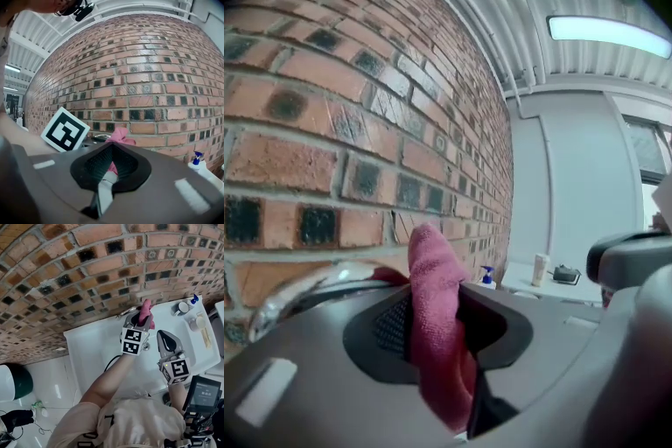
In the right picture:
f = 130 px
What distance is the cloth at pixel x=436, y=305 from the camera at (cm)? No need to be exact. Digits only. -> 8
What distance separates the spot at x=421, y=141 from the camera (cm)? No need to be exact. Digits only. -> 20
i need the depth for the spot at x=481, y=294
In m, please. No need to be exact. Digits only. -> 0.08
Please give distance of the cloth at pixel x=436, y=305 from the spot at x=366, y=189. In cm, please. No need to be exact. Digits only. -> 15
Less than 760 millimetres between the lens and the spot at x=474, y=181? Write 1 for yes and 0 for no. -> 1
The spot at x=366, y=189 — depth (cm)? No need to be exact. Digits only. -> 14
